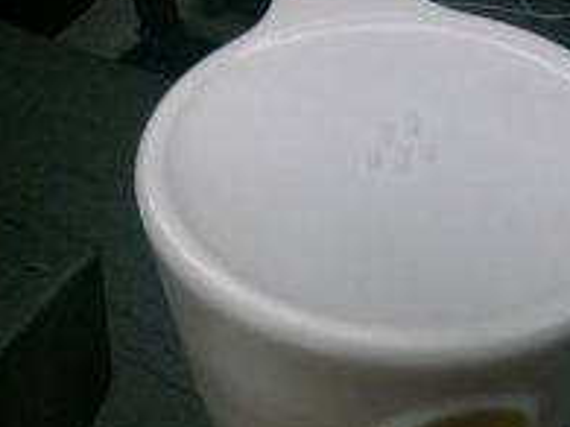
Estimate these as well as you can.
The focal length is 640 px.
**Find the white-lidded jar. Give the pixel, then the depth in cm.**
(401, 267), 7.3cm

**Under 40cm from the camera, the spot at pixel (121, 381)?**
yep

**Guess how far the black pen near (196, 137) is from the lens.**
I'd need a view that shows the black pen, and this one doesn't.

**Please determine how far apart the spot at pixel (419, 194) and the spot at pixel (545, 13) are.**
roughly 255.5cm

